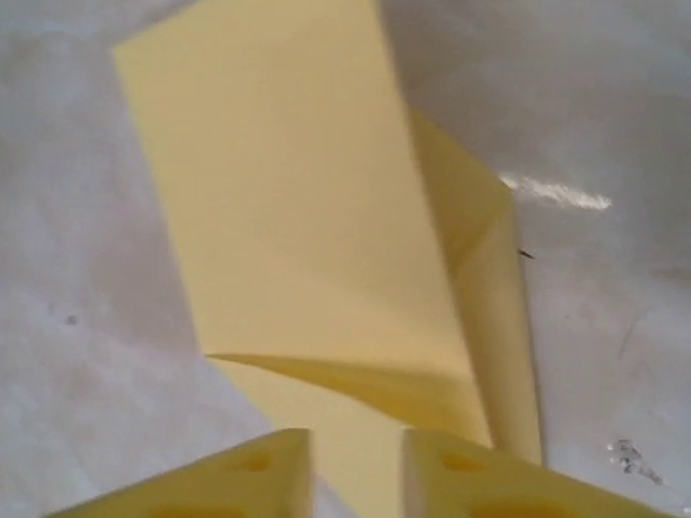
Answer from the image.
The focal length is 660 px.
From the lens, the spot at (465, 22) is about 0.16 metres away.
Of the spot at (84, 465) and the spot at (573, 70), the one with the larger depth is the spot at (84, 465).
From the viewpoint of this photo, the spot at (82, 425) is 0.23 metres away.
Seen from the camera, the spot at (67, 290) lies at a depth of 0.23 metres.
